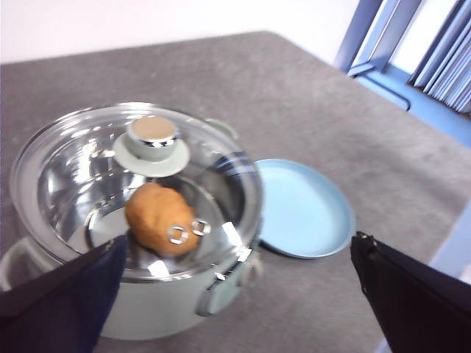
| fingertip distance (the plate at pixel (310, 223)) | 42 cm |
| TCP approach offset of the lid at pixel (87, 157) | 26 cm |
| the orange-brown potato side-to-side offset relative to the gripper | Left 9 cm |
| forward TCP travel left to the orange-brown potato | 21 cm |
| required lateral move for the lid at pixel (87, 157) | Left |
